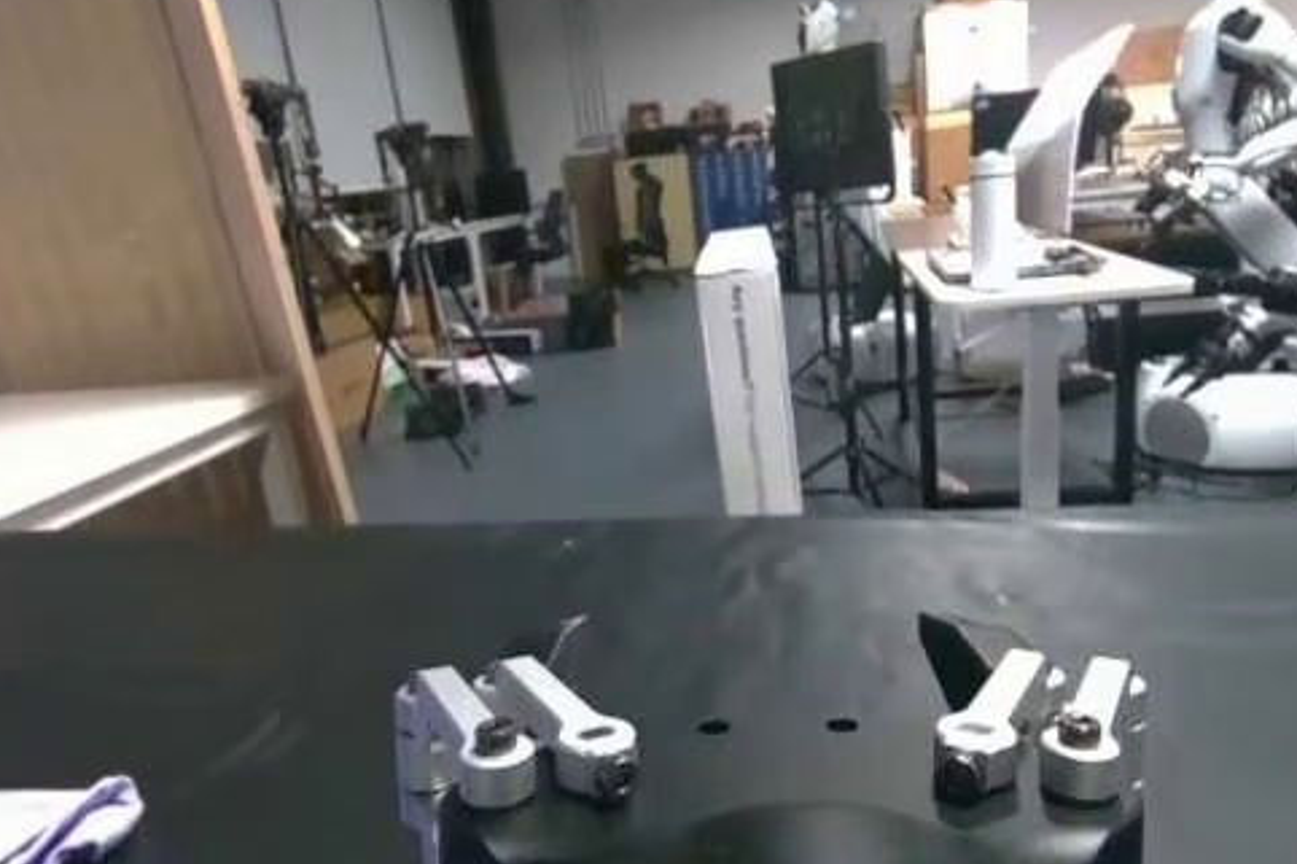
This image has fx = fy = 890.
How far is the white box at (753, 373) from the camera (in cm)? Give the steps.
Real size ≈ 10.9 cm
Edges: (710, 379), (787, 370)
Size in pixels = √((787 − 710)² + (379 − 370)²) = 78 px
Distance from the camera = focal length × real size / size in pixels = 890 × 10.9 / 78 = 124.4 cm
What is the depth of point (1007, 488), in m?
2.62
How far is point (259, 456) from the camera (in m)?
1.32
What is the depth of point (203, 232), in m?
1.55
